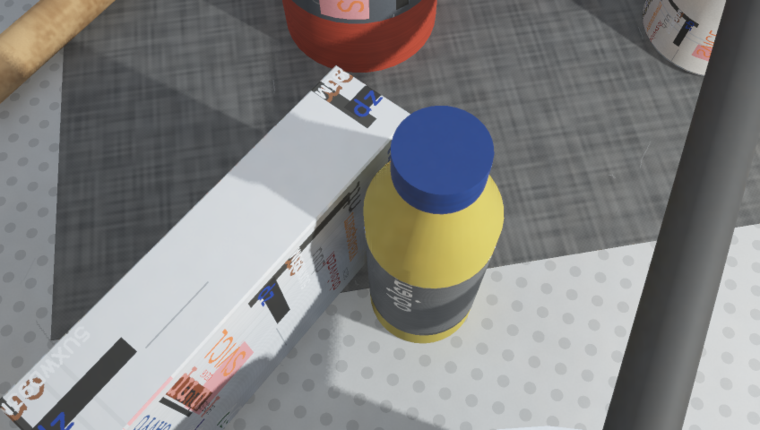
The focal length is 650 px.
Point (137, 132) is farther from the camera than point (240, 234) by 12 centimeters.
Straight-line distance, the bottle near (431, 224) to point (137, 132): 21 centimeters.
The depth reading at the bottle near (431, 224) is 20 centimeters.
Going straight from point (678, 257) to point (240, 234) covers 14 centimeters.
